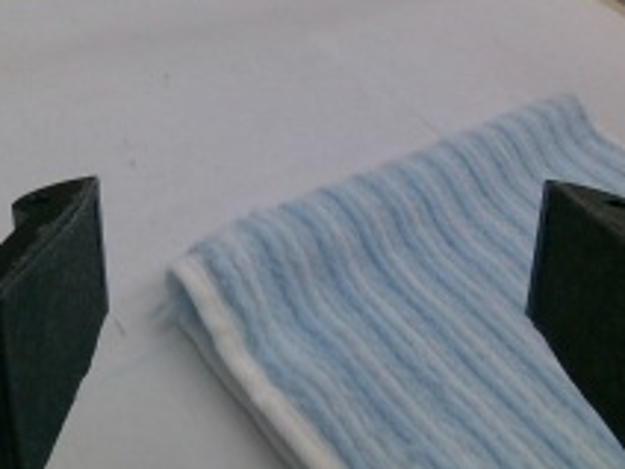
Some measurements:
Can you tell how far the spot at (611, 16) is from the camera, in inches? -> I'd say 20.9 inches.
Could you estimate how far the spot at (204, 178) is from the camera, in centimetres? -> The camera is 23.6 centimetres from the spot at (204, 178).
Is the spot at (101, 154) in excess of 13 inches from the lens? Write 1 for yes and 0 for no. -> 0
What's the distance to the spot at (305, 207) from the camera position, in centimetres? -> Somewhere near 22.3 centimetres.
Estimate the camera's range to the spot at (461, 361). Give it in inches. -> It's about 8.5 inches away.
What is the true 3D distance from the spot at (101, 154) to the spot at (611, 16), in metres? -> About 0.467 metres, straight-line.
